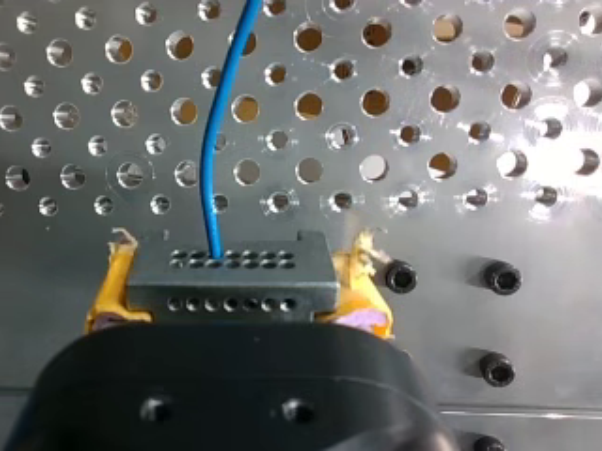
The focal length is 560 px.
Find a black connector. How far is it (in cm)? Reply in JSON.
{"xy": [499, 373], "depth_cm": 18.3}
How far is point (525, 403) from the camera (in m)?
0.186
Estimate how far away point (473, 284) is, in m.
0.181
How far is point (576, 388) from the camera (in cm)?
18.2
